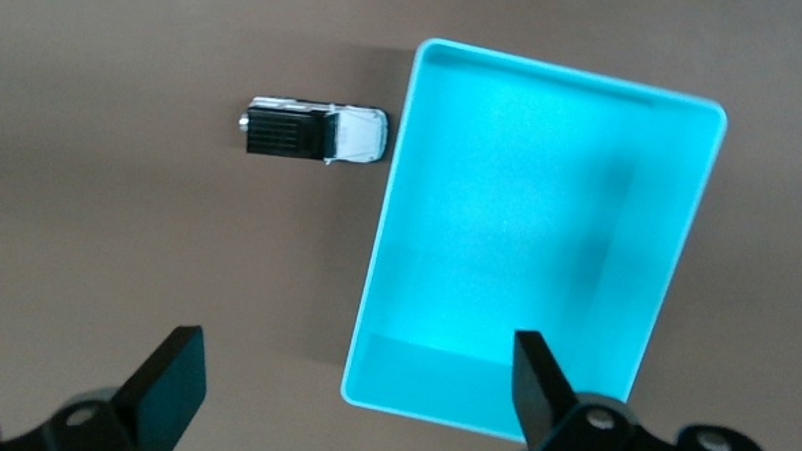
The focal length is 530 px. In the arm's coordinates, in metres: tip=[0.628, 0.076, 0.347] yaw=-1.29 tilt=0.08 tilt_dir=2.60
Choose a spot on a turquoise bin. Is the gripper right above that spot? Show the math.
Turquoise bin: pixel (409, 175)
Where the gripper would land: (395, 189)
Error right in the picture ≈ 0.006 m
Error up in the picture ≈ -0.008 m (as if seen from straight overhead; perspective puts the point's pixel above the landing spot)
Picture right, in the arm's axes = (cos(yaw), sin(yaw)) = (cos(-1.29), sin(-1.29)) = (0.277, -0.961)
Picture up, in the arm's axes = (-sin(yaw), cos(yaw)) = (0.961, 0.277)
Move = error right × picture right + error up × picture up = 0.006 × (0.277, -0.961) + (-0.008) × (0.961, 0.277) = (-0.006, -0.008) m
Goal = tip + move = (0.628, 0.076) + (-0.006, -0.008) = (0.622, 0.068) m
Length of the move = √((-0.006)² + (-0.008)²) = 0.010 m
Lined up (within 0.02 m)? 0.010 < 0.02, so yes
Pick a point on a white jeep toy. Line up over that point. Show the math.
White jeep toy: pixel (313, 132)
Where the gripper would land: (395, 189)
Error right in the picture ≈ -0.062 m
Error up in the picture ≈ 0.034 m
Picture right, in the arm's axes = (cos(yaw), sin(yaw)) = (cos(-1.29), sin(-1.29)) = (0.277, -0.961)
Picture up, in the arm's axes = (-sin(yaw), cos(yaw)) = (0.961, 0.277)
Move = error right × picture right + error up × picture up = -0.062 × (0.277, -0.961) + 0.034 × (0.961, 0.277) = (0.015, 0.069) m
Goal = tip + move = (0.628, 0.076) + (0.015, 0.069) = (0.643, 0.145) m
Length of the move = √(0.015² + 0.069²) = 0.071 m
Lined up before the move (within 0.02 m)? 0.071 ≥ 0.02, so no
